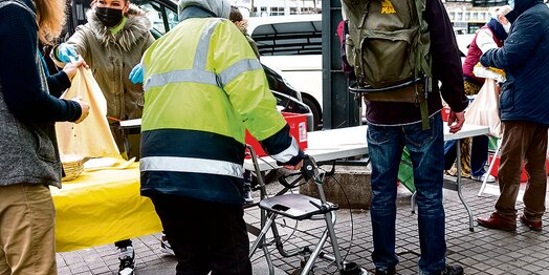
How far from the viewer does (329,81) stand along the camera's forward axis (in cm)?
605

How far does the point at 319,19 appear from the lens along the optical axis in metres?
12.8

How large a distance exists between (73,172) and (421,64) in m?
2.05

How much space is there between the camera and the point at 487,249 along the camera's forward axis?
4411 mm

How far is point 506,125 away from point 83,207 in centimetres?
337

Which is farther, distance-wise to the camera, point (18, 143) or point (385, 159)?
point (385, 159)

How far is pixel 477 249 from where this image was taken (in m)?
4.42

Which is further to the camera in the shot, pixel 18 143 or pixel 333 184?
pixel 333 184

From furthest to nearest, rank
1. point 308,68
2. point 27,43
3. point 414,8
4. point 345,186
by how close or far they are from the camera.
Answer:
point 308,68 > point 345,186 > point 414,8 > point 27,43

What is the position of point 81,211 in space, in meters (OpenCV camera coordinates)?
(-0.97, 0.38, 3.09)

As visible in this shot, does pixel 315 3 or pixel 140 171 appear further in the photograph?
pixel 315 3

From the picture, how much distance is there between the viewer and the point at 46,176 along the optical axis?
2.60m

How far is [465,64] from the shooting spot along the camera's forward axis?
648cm

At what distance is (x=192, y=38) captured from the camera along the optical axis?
2.65m

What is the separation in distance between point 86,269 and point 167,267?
598mm

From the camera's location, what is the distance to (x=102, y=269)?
4.46 metres

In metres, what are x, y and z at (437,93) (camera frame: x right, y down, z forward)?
(1.03, -0.28, 3.65)

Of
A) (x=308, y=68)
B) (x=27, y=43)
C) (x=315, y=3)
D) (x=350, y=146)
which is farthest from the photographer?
(x=315, y=3)

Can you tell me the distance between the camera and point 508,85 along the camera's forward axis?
15.3ft

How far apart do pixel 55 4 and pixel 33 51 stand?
365 millimetres

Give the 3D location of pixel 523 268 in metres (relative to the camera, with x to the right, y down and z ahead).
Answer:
(1.75, 0.92, 3.98)

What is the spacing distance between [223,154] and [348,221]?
2.93 meters

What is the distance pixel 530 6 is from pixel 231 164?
122 inches
